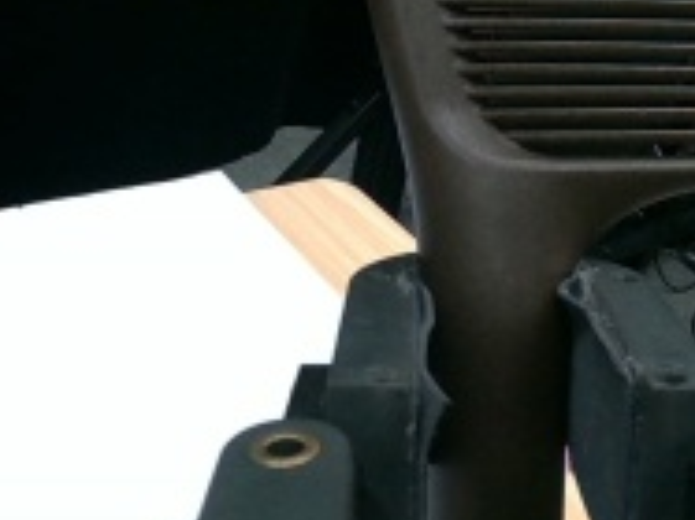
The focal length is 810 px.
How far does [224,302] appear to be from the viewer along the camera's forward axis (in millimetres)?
421

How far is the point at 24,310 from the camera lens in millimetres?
394

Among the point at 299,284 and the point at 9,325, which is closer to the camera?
the point at 9,325

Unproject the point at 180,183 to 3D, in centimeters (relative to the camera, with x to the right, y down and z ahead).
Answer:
(-10.0, -4.6, 50.4)

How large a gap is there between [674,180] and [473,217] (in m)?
0.03

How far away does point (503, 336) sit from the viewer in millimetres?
92

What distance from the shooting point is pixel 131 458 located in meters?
0.33

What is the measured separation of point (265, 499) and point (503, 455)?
0.04 m

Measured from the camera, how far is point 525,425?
93mm

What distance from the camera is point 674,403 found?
0.227ft

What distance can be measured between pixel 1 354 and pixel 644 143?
33.6 cm

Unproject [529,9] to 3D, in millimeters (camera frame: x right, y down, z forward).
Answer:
(21, -29, 92)

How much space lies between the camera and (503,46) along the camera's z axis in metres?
0.09

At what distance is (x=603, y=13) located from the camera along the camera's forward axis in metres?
0.09

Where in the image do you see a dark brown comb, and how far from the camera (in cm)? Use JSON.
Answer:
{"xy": [514, 206], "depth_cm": 9.0}

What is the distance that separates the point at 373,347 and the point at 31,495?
27.3 centimetres

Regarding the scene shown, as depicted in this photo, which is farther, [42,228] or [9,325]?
[42,228]
